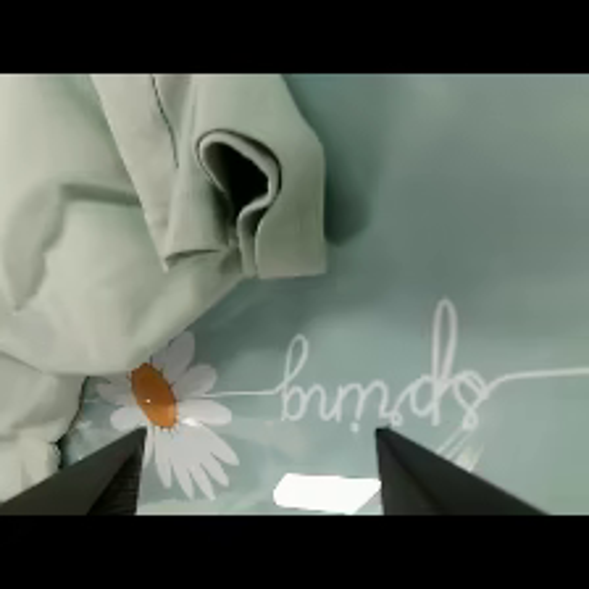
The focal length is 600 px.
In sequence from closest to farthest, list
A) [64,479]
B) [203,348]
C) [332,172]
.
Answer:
[64,479] < [332,172] < [203,348]

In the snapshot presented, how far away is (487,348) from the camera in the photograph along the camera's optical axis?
19.2 centimetres

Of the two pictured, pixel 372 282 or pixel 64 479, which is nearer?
pixel 64 479

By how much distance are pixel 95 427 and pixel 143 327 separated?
159 millimetres

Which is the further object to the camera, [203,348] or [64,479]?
[203,348]

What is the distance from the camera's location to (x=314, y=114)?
20.4 cm

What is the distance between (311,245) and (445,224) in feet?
0.155

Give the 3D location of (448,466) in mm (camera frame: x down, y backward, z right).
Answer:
(37, -160, 51)

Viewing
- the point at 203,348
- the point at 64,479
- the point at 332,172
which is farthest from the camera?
the point at 203,348

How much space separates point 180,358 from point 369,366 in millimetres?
113

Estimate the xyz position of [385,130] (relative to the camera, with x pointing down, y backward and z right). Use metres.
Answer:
(-0.062, -0.188, 0.040)

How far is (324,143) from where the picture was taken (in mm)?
205

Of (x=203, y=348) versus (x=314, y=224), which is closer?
(x=314, y=224)

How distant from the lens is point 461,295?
7.53 inches

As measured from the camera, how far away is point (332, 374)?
24.0 centimetres

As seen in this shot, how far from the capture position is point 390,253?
20.3 cm

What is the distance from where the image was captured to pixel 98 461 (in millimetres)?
163

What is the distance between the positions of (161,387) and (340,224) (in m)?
0.154

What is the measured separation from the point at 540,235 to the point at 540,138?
0.026 metres

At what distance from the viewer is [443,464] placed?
6.41 inches

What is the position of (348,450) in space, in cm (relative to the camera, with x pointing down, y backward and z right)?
(5.1, -24.8, 3.8)

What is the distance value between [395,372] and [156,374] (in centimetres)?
14.8

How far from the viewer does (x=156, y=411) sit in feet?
1.099
